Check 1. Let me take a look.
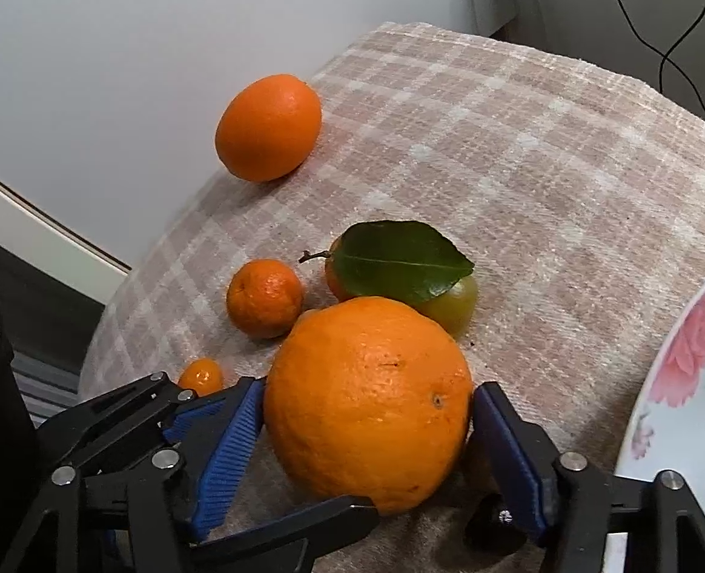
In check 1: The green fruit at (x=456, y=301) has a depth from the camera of 0.136m.
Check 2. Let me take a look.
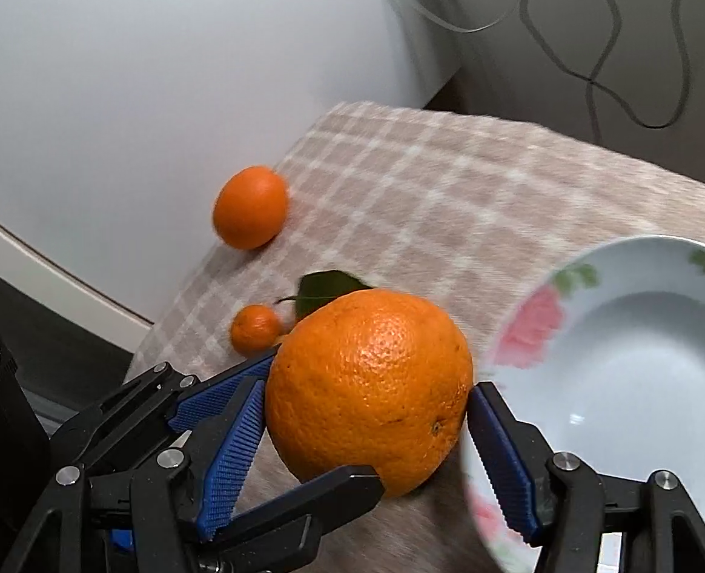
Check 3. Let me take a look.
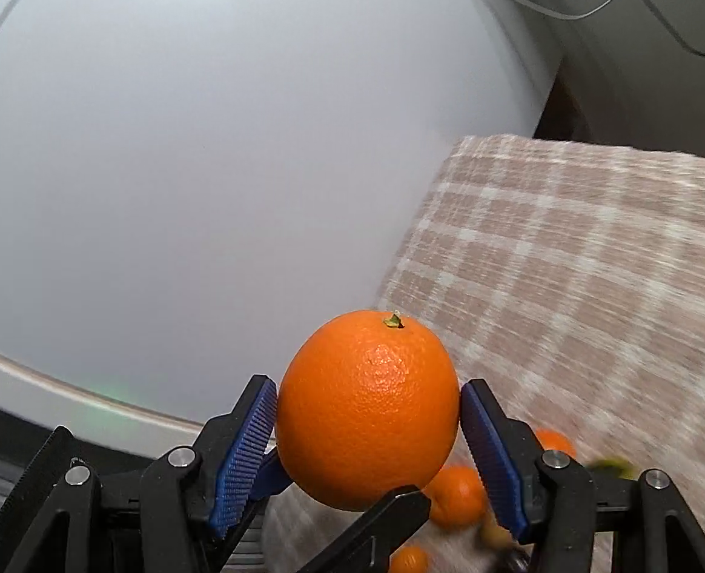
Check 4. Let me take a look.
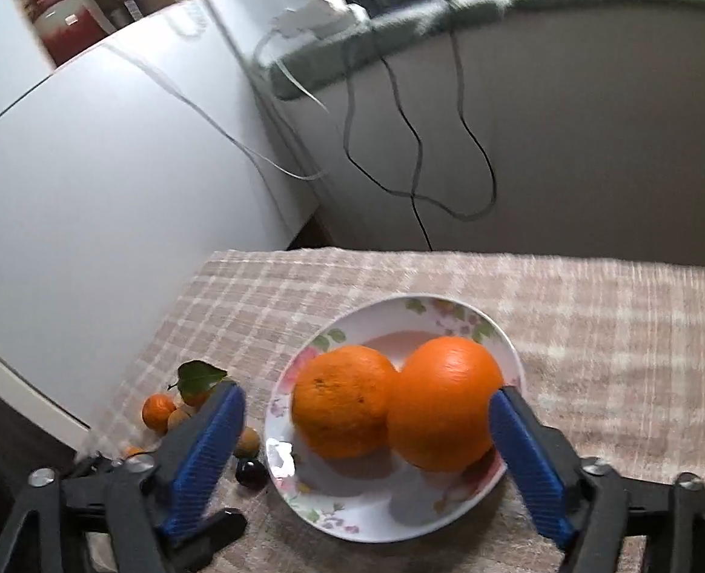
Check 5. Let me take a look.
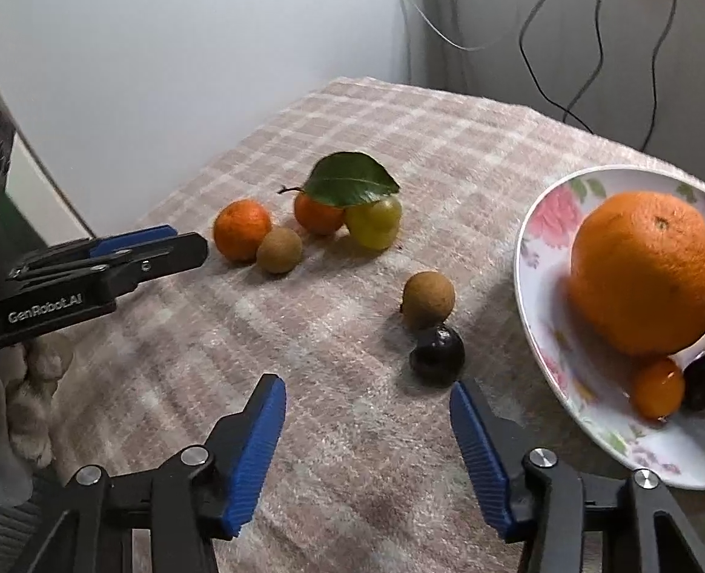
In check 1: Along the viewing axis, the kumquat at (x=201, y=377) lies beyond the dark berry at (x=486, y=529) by 0.077m.
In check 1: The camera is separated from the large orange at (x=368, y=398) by 0.093m.
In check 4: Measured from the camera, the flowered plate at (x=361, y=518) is 0.187m away.
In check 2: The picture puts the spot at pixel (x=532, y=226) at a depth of 0.214m.
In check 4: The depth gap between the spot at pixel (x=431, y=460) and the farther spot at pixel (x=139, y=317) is 0.323m.
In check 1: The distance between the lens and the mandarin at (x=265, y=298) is 0.170m.
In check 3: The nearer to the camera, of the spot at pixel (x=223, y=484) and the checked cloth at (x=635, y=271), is the spot at pixel (x=223, y=484).
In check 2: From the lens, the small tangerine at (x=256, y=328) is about 0.249m away.
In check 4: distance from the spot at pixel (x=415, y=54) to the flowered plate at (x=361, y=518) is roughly 0.529m
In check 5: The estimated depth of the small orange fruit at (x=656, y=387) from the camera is 0.104m.
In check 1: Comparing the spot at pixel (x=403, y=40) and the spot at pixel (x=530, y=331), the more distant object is the spot at pixel (x=403, y=40).
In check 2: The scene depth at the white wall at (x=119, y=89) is 0.269m.
